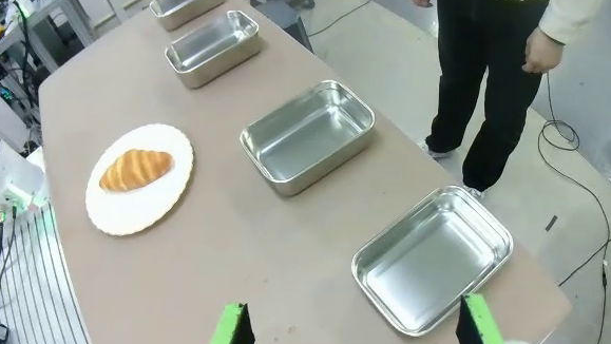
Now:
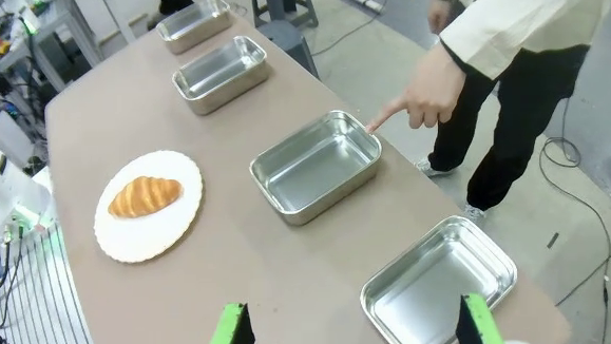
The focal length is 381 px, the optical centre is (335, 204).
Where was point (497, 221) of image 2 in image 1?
[495, 202]
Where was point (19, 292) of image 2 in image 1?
[13, 272]
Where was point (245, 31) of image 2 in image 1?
[239, 6]
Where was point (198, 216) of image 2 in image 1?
[189, 188]
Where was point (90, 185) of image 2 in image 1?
[81, 160]
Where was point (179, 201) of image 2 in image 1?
[170, 173]
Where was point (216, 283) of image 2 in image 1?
[206, 254]
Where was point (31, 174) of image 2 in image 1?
[25, 156]
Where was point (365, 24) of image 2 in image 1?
[362, 5]
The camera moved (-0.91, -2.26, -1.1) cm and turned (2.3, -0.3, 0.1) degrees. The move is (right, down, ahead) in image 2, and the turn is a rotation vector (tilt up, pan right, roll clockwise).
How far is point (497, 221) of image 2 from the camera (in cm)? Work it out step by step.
Same point in image 1: (495, 202)
Lens distortion: too large to triangulate
Estimated depth ≈ 151.3 cm
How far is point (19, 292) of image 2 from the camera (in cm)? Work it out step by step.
Same point in image 1: (13, 272)
Lens distortion: too large to triangulate
Estimated depth ≈ 72.7 cm
